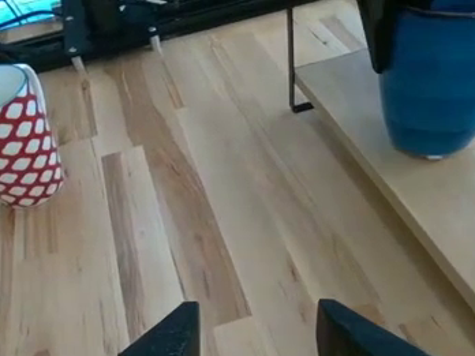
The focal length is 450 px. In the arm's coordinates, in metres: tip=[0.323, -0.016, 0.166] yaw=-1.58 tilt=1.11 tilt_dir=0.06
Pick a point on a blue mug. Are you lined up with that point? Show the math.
Blue mug: at (460, 40)
Going straight down, the gripper lands: below the picture
Error right in the picture: about 0.122 m
Error up in the picture: about 0.190 m
Picture right, in the arm's axes = (cos(yaw), sin(yaw)) = (cos(-1.58), sin(-1.58)) = (-0.009, -1.000)
Picture up, in the arm's axes = (-sin(yaw), cos(yaw)) = (1.000, -0.009)
Move = error right * picture right + error up * picture up = 0.122 * (-0.009, -1.000) + 0.190 * (1.000, -0.009) = (0.189, -0.124) m
Target = tip + move = (0.323, -0.016) + (0.189, -0.124) = (0.512, -0.140) m
Distance to move = sqrt(0.189^2 + (-0.124)^2) = 0.226 m
Lined up (within 0.02 m)? 0.226 >= 0.02, so no
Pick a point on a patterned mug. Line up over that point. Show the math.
Patterned mug: at (6, 146)
Going straight down, the gripper lands: below the picture
Error right in the picture: about -0.198 m
Error up in the picture: about 0.241 m
Picture right, in the arm's axes = (cos(yaw), sin(yaw)) = (cos(-1.58), sin(-1.58)) = (-0.009, -1.000)
Picture up, in the arm's axes = (-sin(yaw), cos(yaw)) = (1.000, -0.009)
Move = error right * picture right + error up * picture up = -0.198 * (-0.009, -1.000) + 0.241 * (1.000, -0.009) = (0.243, 0.196) m
Target = tip + move = (0.323, -0.016) + (0.243, 0.196) = (0.566, 0.180) m
Distance to move = sqrt(0.243^2 + 0.196^2) = 0.312 m
Already lined up (within 0.02 m)? 0.312 >= 0.02, so no
